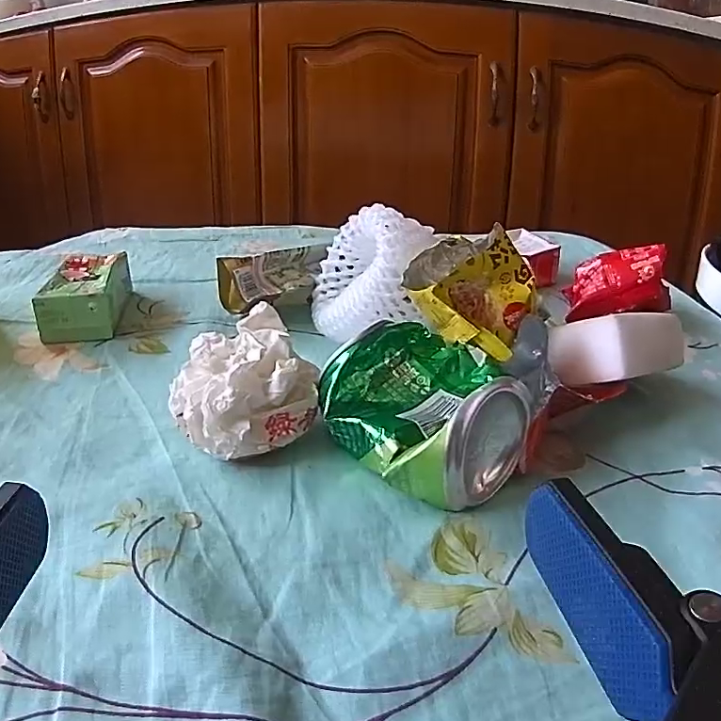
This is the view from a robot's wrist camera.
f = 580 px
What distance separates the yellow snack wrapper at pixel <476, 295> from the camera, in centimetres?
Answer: It's roughly 25.9 cm from the lens.
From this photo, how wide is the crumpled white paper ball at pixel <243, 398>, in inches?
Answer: It's about 2.4 in across.
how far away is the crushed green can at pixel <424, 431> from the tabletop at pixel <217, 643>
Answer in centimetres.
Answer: Close to 11.1 cm.
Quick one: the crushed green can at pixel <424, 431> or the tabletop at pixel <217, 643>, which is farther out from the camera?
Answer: The crushed green can is further.
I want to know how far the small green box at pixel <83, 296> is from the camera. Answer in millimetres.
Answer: It's 336 mm away.
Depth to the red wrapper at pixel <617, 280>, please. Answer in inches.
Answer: It's roughly 12.8 in from the lens.
